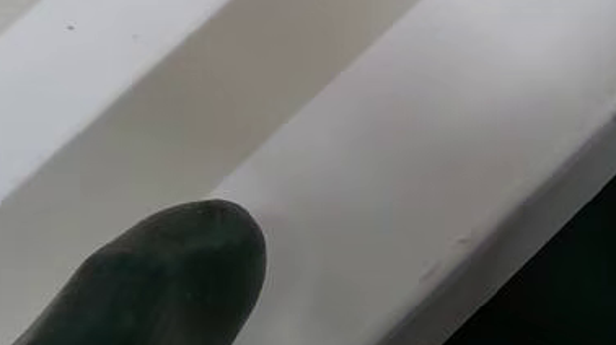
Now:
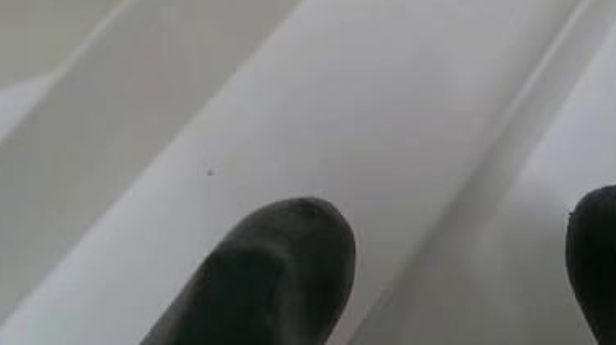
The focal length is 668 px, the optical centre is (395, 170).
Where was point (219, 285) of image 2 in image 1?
on the gripper
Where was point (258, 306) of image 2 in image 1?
on the gripper
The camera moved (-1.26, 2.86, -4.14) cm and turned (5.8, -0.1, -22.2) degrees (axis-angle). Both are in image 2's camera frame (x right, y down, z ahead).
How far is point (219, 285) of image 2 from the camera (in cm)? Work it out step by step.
Match in image 1: it moves with the camera, so can't triangulate
Estimated depth: about 7.0 cm
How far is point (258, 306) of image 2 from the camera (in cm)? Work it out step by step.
Match in image 1: it moves with the camera, so can't triangulate
Estimated depth: about 6.8 cm
